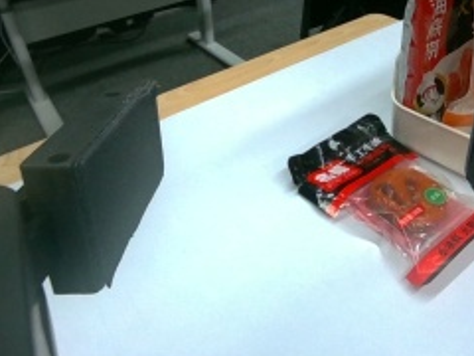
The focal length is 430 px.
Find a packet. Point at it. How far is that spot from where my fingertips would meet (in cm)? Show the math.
Where the fingertips would meet: at (306, 106), depth ≈ 10.8 cm
Packet: at (366, 178), depth ≈ 36.5 cm
Forward = object depth - fingertip depth = 36.5 - 10.8 = 25.7 cm
Right of the fingertips ≈ 6.2 cm
Down from the fingertips ≈ 5.0 cm
Total distance = sqrt(forward^2 + right^2 + down^2) = sqrt(25.7^2 + 6.2^2 + 5.0^2) = 26.9 cm
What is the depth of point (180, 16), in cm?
238.5
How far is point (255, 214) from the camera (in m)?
0.35
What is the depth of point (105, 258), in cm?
7.7
